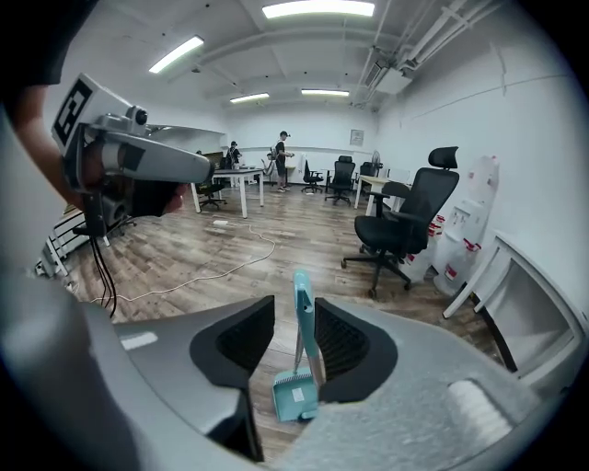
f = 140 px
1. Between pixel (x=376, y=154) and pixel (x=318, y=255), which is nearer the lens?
pixel (x=318, y=255)
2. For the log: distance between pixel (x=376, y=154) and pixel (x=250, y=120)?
approximately 4.54 metres
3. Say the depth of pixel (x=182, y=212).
approximately 2.47 metres
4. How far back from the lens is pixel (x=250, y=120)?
approximately 4.24 metres
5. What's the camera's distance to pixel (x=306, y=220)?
approximately 2.26 metres
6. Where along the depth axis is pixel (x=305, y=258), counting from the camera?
approximately 1.41 metres
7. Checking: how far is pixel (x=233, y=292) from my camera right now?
approximately 0.97 metres
